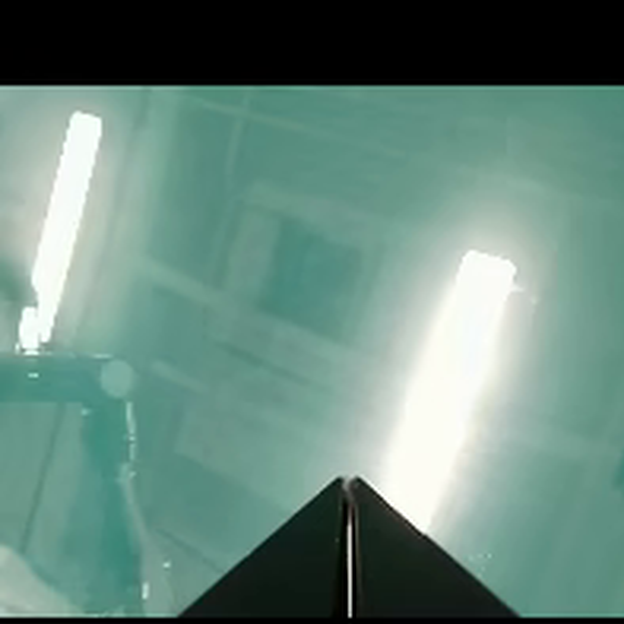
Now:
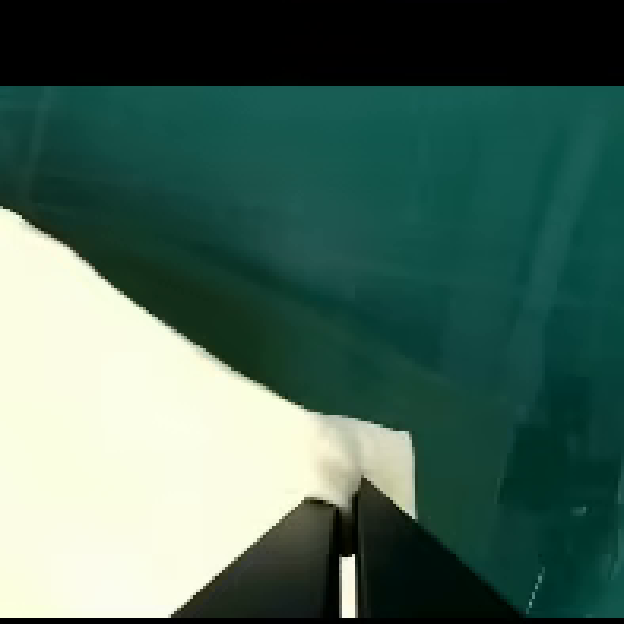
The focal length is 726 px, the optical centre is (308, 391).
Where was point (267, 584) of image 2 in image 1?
on the gripper
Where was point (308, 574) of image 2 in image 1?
on the gripper
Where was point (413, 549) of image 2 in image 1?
on the gripper
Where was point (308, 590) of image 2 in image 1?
on the gripper
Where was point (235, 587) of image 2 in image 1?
on the gripper
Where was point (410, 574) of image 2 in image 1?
on the gripper
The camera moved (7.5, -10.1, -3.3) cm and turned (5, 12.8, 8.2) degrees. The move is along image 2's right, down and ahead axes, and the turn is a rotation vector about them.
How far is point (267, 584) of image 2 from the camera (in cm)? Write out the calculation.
Match in image 1: it moves with the camera, so can't triangulate
Depth by eye ≈ 11.2 cm
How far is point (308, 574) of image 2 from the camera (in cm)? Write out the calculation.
Match in image 1: it moves with the camera, so can't triangulate
Depth by eye ≈ 11.7 cm
